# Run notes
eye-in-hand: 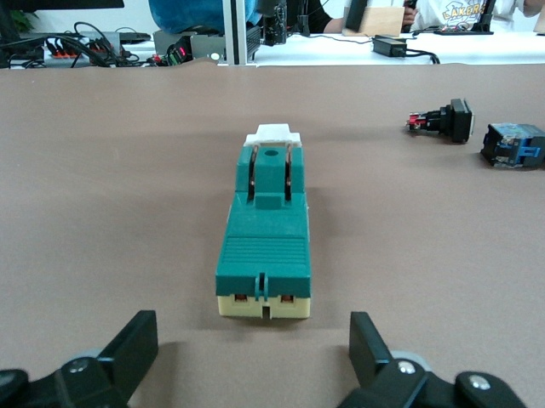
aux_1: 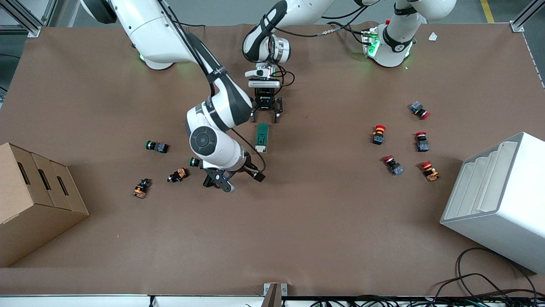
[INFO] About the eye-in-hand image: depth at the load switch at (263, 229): 17 cm
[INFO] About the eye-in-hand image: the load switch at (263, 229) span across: 4 cm
